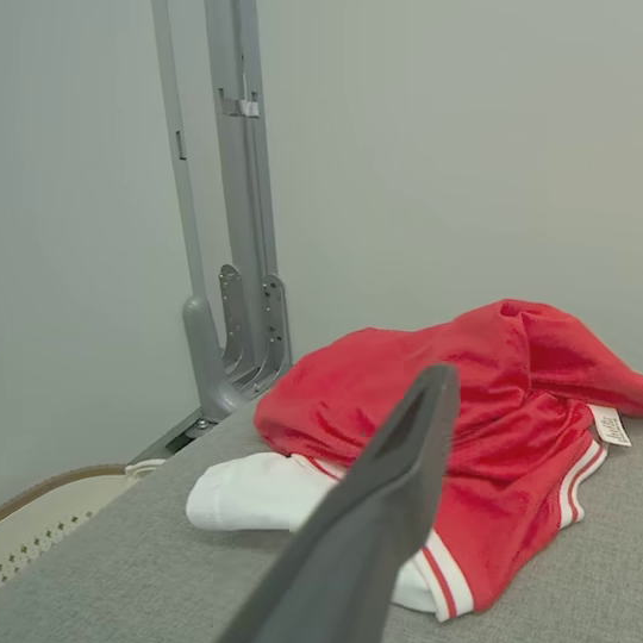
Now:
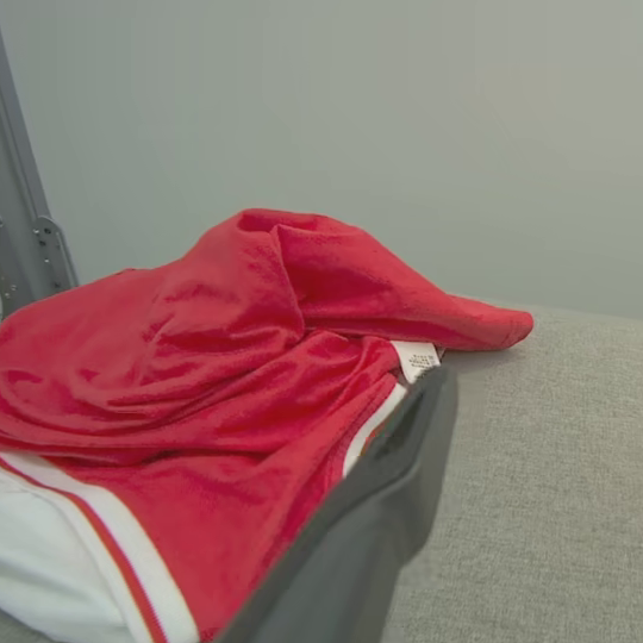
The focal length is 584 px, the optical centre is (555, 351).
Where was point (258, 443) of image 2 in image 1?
[503, 472]
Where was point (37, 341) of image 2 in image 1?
[322, 380]
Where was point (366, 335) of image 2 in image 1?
[570, 398]
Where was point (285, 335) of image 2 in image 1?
[521, 393]
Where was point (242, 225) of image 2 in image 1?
[502, 311]
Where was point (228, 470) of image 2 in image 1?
[483, 490]
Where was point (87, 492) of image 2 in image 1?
hidden
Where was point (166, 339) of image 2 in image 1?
hidden
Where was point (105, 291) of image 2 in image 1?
[369, 345]
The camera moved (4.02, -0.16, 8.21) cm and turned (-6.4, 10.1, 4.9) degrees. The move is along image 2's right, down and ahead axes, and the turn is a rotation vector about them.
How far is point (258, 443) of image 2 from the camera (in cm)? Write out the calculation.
Same point in image 1: (503, 472)
Lens distortion: small
With the camera's turn undone = (503, 472) rotated by (6.4, -10.1, -4.9) degrees = (406, 416)
Disparity in x = 406 - 258 = 148 px
Pixels from centre = 406 - 555 = -149 px
Depth = (focal length · move right - pixels from centre · move ahead) / disparity = (584 · 4.02 - (-149) · 8.21) / 148 = (2347.68 - (-1223.29)) / 148 = 3570.97 / 148 = 24.1 cm
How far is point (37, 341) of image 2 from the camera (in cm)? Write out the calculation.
Same point in image 1: (322, 380)
Lens distortion: too large to triangulate
Estimated depth ≈ 30.8 cm
